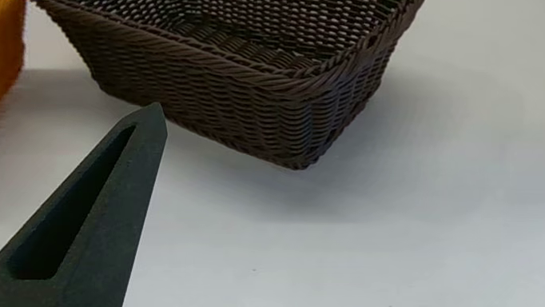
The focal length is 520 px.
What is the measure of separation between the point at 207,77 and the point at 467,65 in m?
0.278

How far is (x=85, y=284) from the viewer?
0.272 feet

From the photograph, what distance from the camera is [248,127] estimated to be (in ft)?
1.272

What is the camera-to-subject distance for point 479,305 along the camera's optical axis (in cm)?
29.5

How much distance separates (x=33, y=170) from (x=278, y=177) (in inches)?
7.71

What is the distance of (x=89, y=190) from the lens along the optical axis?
9.9cm

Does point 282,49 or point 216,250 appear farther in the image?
point 282,49

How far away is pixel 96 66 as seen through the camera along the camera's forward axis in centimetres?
46.7

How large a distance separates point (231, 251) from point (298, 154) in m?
0.087

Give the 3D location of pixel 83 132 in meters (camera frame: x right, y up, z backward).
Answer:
(-0.162, 0.019, -0.459)

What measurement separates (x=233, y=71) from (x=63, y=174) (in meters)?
0.171

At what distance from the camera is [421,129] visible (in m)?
0.426

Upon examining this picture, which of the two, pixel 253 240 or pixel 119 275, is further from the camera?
pixel 253 240

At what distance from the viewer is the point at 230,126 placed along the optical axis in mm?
404

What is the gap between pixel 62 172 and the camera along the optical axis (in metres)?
0.419

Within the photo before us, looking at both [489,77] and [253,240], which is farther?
[489,77]

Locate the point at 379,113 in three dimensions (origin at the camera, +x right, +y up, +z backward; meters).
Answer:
(0.096, 0.036, -0.450)
